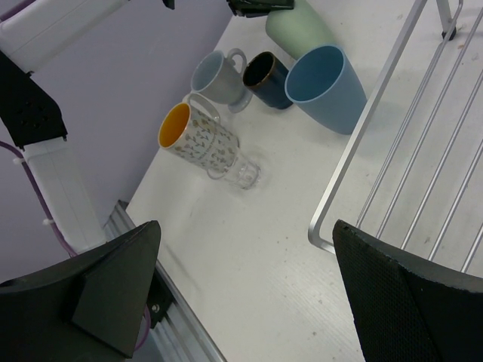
Pushing the dish rack at (401, 196) from its left side in the image, would it travel toward the middle or the edge of the photo?
Answer: the edge
Suppose the photo fades out column by column, beginning on the left. Is the light blue tumbler at (333, 101) gone before the middle of the picture?
Answer: no
